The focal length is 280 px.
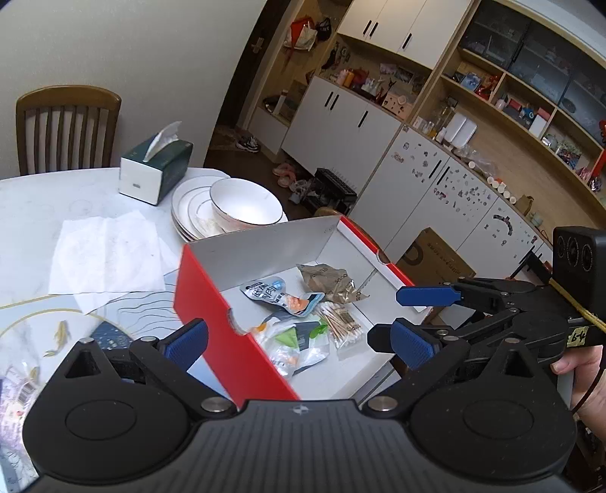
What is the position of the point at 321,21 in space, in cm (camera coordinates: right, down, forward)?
(23.1, -244.2, 225.8)

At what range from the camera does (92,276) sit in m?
0.30

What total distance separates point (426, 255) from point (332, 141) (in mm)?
1191

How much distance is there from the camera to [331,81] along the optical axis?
2.12m

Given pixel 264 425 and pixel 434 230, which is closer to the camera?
pixel 264 425

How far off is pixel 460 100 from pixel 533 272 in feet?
4.33

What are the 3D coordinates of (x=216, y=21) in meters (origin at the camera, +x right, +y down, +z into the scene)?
(-0.334, -0.930, 0.823)

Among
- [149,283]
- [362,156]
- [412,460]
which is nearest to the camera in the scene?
[412,460]

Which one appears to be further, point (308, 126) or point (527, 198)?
point (308, 126)

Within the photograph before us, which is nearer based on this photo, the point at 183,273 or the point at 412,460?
the point at 412,460

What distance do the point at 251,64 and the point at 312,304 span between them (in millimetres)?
3037

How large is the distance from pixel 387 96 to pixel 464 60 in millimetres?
725

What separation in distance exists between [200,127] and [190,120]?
0.07 metres

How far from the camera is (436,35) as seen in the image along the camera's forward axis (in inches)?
54.05

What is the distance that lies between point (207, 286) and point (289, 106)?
106.45 inches

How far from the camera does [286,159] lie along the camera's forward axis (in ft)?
8.87

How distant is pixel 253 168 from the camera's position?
247.9 centimetres

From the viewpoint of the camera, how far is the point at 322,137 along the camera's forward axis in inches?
88.50

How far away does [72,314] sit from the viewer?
9.83 inches

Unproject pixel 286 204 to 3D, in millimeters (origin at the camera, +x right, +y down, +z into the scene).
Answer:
(-104, -388, 2252)

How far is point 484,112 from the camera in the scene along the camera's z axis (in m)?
1.54

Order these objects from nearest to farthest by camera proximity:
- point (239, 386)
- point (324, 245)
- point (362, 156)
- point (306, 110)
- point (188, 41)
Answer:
point (239, 386) < point (324, 245) < point (188, 41) < point (362, 156) < point (306, 110)

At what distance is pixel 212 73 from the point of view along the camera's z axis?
1.01 metres
